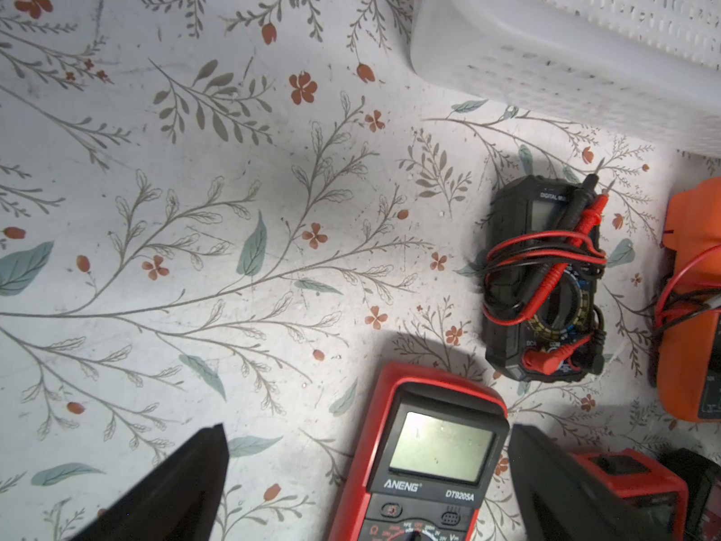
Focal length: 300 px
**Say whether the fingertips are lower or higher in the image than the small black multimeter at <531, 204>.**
Lower.

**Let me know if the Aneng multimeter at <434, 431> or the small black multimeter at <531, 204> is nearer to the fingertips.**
The Aneng multimeter.

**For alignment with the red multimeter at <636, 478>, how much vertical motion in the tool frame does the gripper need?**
Down 13.5 centimetres.

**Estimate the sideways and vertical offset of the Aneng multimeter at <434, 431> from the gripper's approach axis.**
Right 4.1 centimetres and down 7.0 centimetres.

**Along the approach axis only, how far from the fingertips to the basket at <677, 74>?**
6.3 centimetres.

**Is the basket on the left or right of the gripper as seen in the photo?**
Right.

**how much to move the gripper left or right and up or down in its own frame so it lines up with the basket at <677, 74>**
Right 11.1 centimetres and up 9.8 centimetres.

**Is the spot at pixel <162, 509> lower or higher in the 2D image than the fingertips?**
Lower.

